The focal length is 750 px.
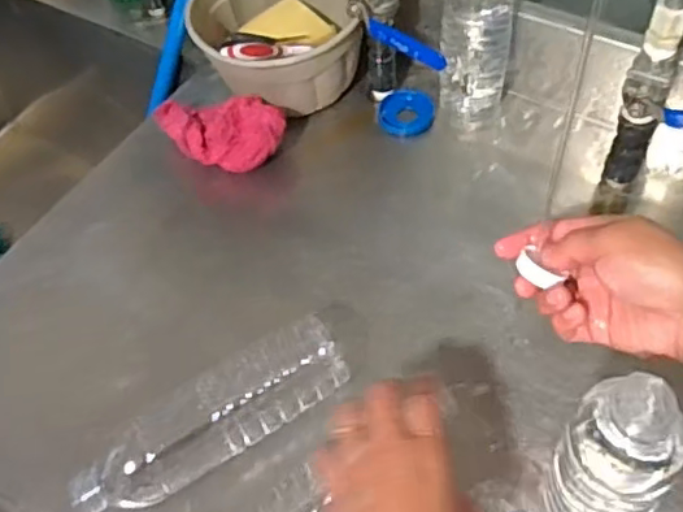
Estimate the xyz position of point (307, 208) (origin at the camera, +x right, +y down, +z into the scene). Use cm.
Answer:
(-3.2, -4.6, 71.1)

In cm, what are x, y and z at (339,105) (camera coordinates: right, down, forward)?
(-0.2, -15.5, 76.3)

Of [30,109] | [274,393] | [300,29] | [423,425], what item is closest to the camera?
[423,425]

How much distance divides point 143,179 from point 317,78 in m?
0.193

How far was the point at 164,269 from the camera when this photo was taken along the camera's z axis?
0.673m

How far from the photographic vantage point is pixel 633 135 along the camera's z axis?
619 millimetres

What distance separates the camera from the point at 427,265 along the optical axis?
0.667 m

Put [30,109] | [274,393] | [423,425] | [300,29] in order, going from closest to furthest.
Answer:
[423,425], [274,393], [300,29], [30,109]

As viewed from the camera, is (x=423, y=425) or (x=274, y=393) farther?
(x=274, y=393)

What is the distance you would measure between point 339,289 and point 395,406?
0.677 feet

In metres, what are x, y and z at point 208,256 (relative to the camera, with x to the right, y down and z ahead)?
(-0.119, -0.001, 0.680)

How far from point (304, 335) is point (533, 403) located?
0.179 m

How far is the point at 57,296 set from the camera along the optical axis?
2.190ft

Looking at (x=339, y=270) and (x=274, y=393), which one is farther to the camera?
(x=339, y=270)

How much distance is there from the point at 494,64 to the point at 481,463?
363 millimetres

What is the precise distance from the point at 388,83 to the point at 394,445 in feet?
1.393

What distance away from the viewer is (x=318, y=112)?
2.488ft

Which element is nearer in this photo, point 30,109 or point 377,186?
point 377,186

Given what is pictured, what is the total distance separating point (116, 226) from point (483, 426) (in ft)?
1.198

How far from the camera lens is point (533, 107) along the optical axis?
0.742m

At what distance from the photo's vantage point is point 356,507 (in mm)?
410

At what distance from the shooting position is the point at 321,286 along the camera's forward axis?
65.9cm

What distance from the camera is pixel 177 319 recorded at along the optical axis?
650mm
